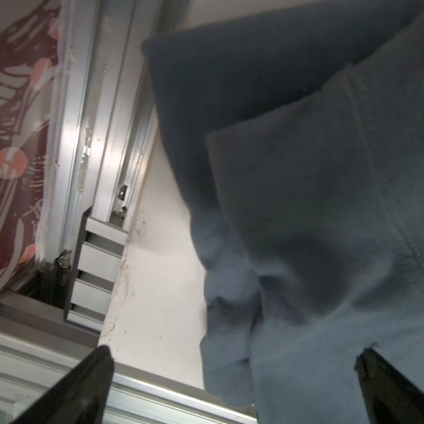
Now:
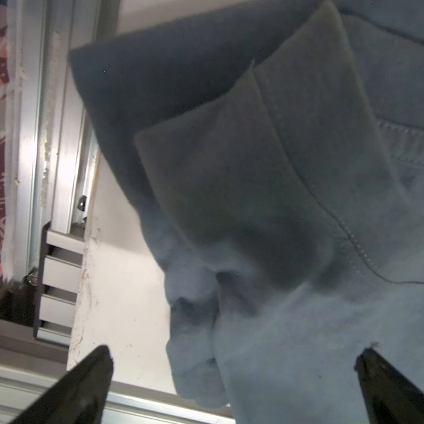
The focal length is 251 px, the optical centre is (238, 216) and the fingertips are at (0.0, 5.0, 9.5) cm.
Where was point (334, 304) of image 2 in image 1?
[380, 319]
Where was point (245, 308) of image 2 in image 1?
[291, 316]
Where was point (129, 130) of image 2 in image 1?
[197, 127]
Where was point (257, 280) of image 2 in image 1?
[307, 290]
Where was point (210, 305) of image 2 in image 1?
[250, 308]
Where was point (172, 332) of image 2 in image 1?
[208, 331]
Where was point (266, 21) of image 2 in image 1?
[358, 21]
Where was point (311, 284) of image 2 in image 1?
[361, 297]
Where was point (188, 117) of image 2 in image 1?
[266, 119]
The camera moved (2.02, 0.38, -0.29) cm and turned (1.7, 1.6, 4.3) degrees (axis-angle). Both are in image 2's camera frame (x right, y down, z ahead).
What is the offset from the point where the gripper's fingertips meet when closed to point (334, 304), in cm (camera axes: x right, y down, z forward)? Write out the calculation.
Match in image 1: (380, 319)
Lens distortion: small
With the camera's turn undone = (380, 319) rotated by (-1.7, -1.6, -4.3) degrees = (380, 315)
Shift in x = 380 - 334 = 46 px
Pixels from centre = 380 - 238 = 142 px
Depth = (focal length × move right - pixels from centre × move ahead) / shift = (251 × 2.02 - 142 × (-0.29)) / 46 = (507.02 - (-41.18)) / 46 = 548.2 / 46 = 11.9 cm
Right of the camera ≈ 4.5 cm
Down from the camera ≈ 3.9 cm
Offset = (right, down, depth) - fingertips = (4.5, 3.9, 11.9) - (0.0, 5.0, 9.5) = (4.5, -1.1, 2.4) cm
Between the fingers? no
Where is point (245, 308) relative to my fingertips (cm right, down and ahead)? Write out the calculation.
Match in image 1: (291, 316)
Lens distortion: small
With the camera's turn undone = (291, 316) rotated by (-1.7, -1.6, -4.3) degrees = (292, 320)
Shift in x = 292 - 245 = 47 px
Pixels from centre = 292 - 238 = 54 px
Depth = (focal length × move right - pixels from centre × move ahead) / shift = (251 × 2.02 - 54 × (-0.29)) / 47 = (507.02 - (-15.66)) / 47 = 522.68 / 47 = 11.1 cm
Right of the camera ≈ 0.3 cm
Down from the camera ≈ 3.8 cm
Offset = (right, down, depth) - fingertips = (0.3, 3.8, 11.1) - (0.0, 5.0, 9.5) = (0.3, -1.2, 1.6) cm
Between the fingers? no
